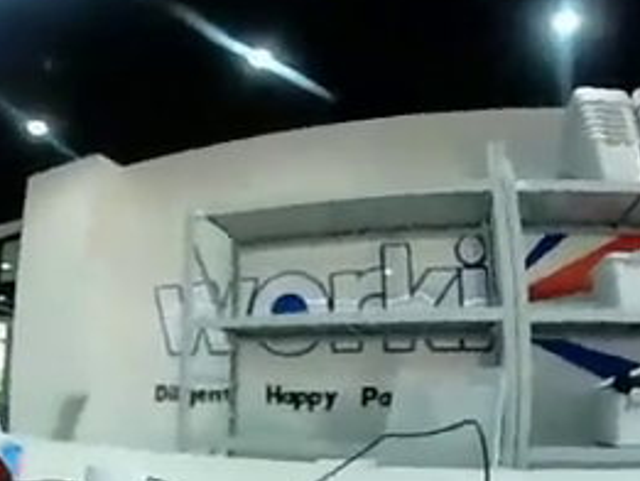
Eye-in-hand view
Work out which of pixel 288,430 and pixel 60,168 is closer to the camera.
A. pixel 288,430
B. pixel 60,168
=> A
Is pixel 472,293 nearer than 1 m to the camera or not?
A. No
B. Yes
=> A
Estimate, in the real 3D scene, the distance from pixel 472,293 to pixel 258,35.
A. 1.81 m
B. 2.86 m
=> A
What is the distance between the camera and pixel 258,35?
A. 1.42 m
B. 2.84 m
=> B
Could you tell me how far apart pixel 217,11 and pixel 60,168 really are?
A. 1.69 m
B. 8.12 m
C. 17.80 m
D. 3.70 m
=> A
